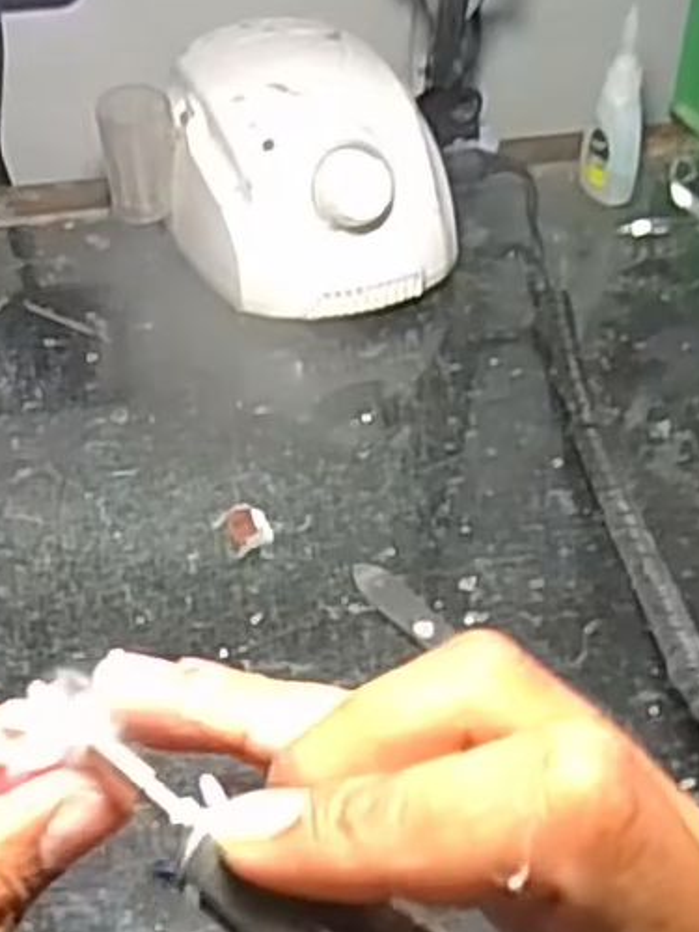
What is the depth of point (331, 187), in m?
0.499
